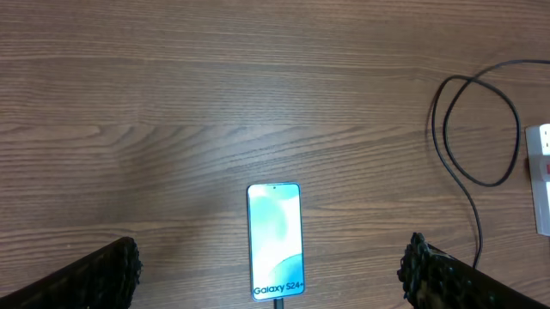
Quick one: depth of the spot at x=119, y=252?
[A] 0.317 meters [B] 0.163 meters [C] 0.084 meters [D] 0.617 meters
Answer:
C
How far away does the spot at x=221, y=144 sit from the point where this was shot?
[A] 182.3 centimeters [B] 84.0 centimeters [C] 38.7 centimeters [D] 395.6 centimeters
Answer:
C
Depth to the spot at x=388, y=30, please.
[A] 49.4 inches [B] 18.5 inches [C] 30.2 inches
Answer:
B
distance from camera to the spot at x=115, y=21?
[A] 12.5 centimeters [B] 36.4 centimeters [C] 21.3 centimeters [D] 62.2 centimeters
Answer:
B
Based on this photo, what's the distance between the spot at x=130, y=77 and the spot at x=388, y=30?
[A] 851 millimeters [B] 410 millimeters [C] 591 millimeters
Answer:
B
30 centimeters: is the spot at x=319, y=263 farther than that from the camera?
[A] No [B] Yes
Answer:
B
